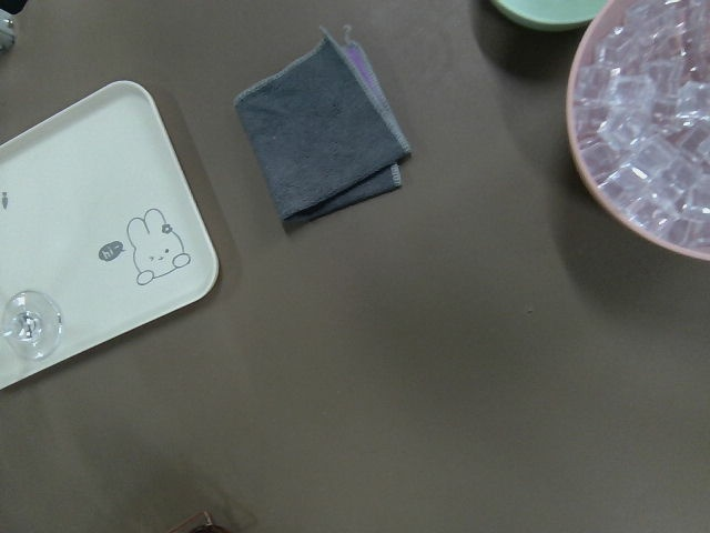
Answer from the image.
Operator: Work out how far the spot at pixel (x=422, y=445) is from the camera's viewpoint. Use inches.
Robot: 17.3
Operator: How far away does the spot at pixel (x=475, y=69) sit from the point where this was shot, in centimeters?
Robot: 42.6
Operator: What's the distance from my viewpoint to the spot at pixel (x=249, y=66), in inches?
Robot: 18.3
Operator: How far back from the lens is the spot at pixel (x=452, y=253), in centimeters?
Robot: 43.3
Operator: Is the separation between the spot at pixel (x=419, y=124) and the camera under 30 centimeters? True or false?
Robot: false
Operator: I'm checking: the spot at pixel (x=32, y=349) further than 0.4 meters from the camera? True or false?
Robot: true
